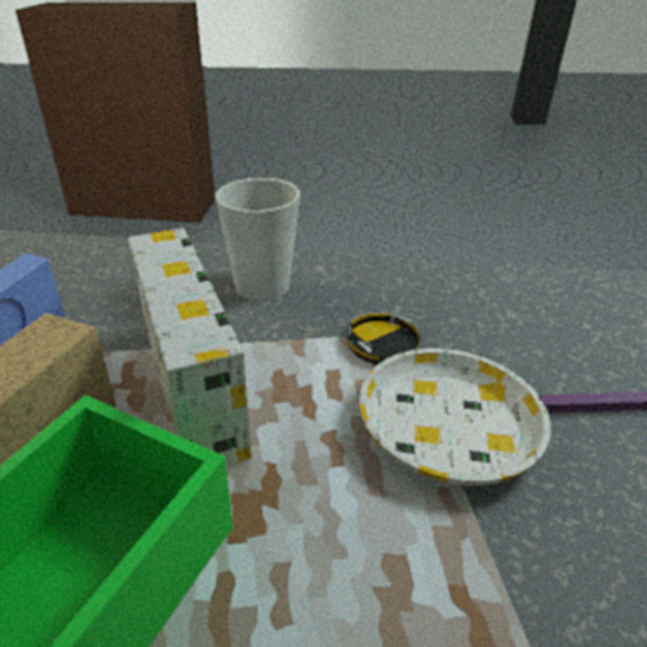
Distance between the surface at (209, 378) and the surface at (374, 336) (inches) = 8.5
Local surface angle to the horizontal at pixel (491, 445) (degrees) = 0
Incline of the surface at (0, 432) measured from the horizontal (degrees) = 90
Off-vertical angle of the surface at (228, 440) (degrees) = 0
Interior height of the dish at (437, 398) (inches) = 0.6
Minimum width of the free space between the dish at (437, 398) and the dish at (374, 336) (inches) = 0.4
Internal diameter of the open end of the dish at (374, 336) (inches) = 2.6
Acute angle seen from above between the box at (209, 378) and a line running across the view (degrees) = 67
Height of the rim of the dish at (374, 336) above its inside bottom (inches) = 0.3
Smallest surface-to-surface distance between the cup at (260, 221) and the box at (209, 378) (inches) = 1.9
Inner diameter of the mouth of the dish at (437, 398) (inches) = 5.1
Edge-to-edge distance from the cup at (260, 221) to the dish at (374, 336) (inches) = 3.6
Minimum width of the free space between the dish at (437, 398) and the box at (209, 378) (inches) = 3.3
